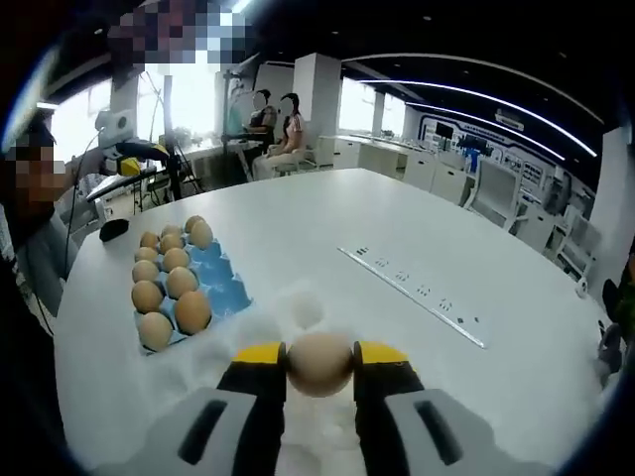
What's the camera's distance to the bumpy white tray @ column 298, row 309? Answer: 203mm
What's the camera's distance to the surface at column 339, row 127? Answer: 4802mm
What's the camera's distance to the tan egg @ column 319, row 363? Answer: 91mm
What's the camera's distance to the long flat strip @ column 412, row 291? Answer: 277mm
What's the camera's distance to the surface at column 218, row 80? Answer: 2850mm
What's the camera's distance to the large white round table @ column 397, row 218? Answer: 485mm
